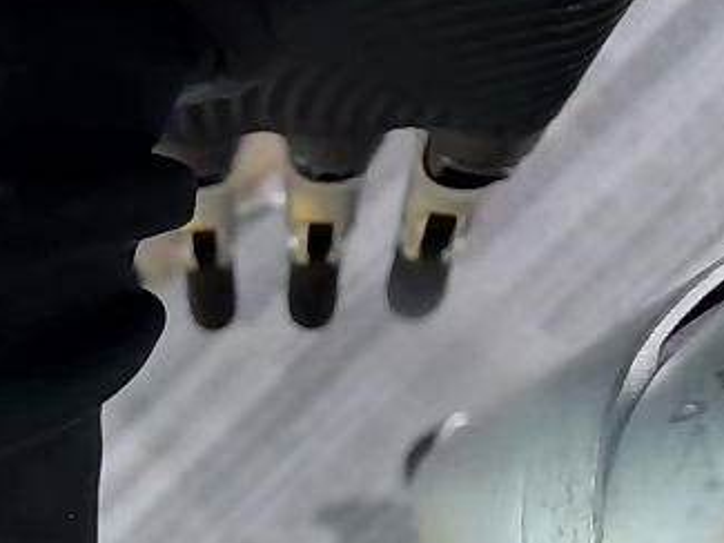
**How far away does point (30, 488) sit from the point where this was shot? Give it in millimetres. Leave out the unit.**
57

**Camera distance of point (132, 92)? Give it in millimetres. Leave out the unit.**
57

**What depth does the camera see point (455, 54) at? Give it in millimetres. Leave out the unit.**
93

